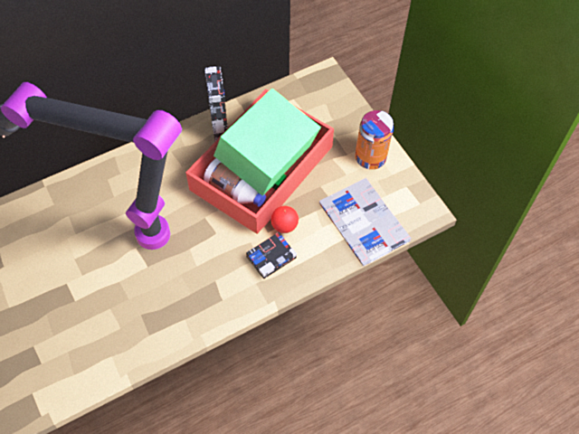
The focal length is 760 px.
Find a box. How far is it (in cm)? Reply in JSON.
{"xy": [216, 101], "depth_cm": 172.0}
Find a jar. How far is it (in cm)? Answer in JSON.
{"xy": [374, 139], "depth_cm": 171.7}
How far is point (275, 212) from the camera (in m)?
1.71
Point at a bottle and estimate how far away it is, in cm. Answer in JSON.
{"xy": [232, 184], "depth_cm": 172.3}
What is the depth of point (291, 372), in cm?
253.8
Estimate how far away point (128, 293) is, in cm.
165.9
